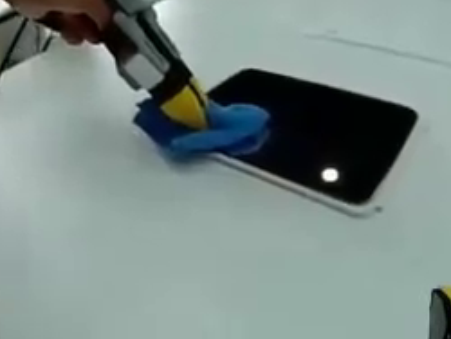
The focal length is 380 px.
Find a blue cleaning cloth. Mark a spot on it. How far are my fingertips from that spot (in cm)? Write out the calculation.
Where the fingertips would meet: pixel (223, 272), depth ≈ 12.8 cm
Blue cleaning cloth: pixel (239, 128), depth ≈ 34.3 cm
Ahead = object depth - fingertip depth = 34.3 - 12.8 = 21.5 cm
Right of the fingertips ≈ 3.1 cm
Down from the fingertips ≈ -4.5 cm
Total distance = √(ahead² + right² + down²) = √(21.5² + 3.1² + (-4.5)²) = 22.2 cm
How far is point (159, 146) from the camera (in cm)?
37.4
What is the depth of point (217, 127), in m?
0.345
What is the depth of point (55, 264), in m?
0.259
